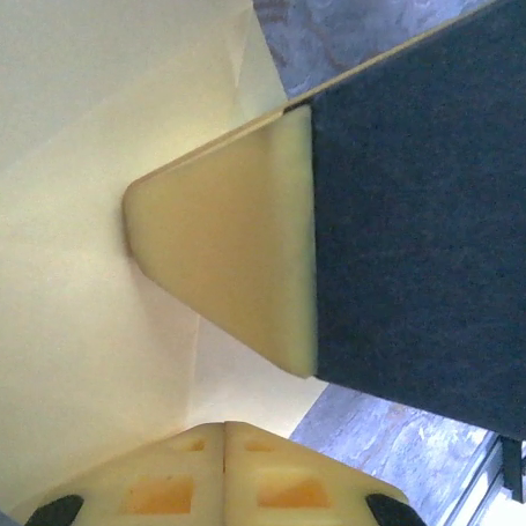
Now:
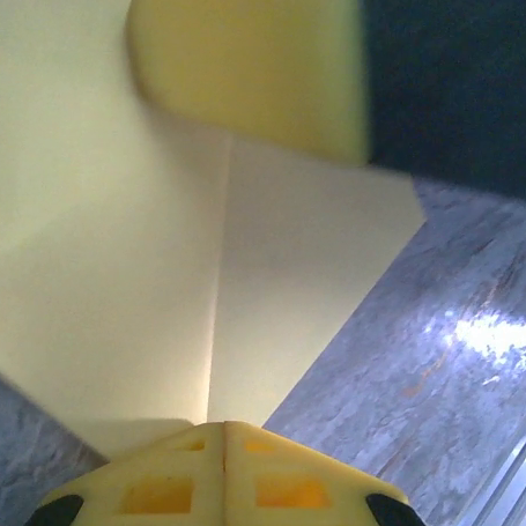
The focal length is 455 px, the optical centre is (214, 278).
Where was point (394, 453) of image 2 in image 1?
out of view
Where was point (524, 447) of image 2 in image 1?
[455, 508]
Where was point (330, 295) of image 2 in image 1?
[284, 403]
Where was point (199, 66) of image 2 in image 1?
[185, 275]
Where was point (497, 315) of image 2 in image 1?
hidden
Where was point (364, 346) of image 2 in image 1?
[313, 441]
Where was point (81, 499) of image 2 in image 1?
on the gripper
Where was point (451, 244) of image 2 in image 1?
hidden
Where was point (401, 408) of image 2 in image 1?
hidden
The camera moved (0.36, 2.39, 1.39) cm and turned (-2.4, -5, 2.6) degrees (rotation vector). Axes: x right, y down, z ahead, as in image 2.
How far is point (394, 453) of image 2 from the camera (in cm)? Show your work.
Same point in image 1: out of view, so can't triangulate
Depth ≈ 14.3 cm
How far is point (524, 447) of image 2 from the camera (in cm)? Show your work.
Same point in image 1: (455, 508)
Lens distortion: small
Without the rotation = (455, 508) rotated by (2.4, 5, -2.6) degrees = (513, 484)
Shift in y = 484 - 447 = 37 px
Pixels from centre = 484 - 278 = 206 px
Depth = (focal length * move down - pixels from centre * move ahead) / shift = (455 * 2.39 - 206 * 1.39) / 37 = (1087.45 - 286.34) / 37 = 801.11 / 37 = 21.7 cm
